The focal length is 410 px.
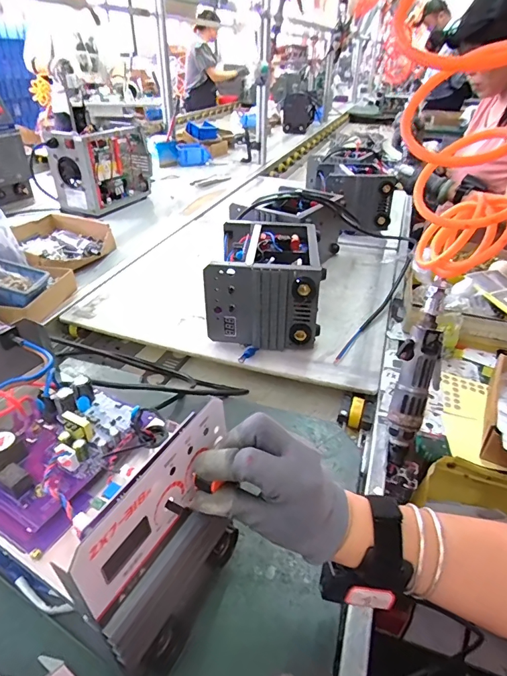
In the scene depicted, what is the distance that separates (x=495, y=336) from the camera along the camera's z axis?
0.71m

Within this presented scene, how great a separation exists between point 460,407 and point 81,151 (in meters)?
1.12

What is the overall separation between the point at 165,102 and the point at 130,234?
2.995 ft

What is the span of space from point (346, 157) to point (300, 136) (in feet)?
4.62

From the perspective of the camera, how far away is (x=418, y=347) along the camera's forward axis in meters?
0.50

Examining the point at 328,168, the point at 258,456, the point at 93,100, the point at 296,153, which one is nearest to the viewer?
the point at 258,456

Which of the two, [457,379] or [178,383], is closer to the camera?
[457,379]

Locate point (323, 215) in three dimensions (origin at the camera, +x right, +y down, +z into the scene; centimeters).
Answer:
(16.3, -28.4, 96.1)

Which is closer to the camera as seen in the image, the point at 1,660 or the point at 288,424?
the point at 1,660

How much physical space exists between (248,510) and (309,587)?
16.2 cm

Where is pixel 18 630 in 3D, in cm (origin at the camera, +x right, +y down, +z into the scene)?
(-20.8, 26.0, 36.8)

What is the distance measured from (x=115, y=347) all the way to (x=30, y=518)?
0.55 metres

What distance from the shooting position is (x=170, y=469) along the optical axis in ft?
0.92

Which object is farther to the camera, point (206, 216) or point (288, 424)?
point (206, 216)

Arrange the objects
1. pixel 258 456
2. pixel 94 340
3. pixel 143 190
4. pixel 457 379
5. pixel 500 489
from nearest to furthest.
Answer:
pixel 258 456 → pixel 500 489 → pixel 457 379 → pixel 94 340 → pixel 143 190

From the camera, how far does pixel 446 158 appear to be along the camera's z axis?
0.32m

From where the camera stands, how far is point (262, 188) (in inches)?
72.72

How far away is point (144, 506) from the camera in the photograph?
0.866ft

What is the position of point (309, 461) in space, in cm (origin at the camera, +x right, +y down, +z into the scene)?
(3.9, 8.6, 28.8)

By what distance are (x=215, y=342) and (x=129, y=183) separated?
875 mm

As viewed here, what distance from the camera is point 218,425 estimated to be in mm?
329

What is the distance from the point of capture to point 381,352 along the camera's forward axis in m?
0.72

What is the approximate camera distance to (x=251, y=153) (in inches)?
74.04
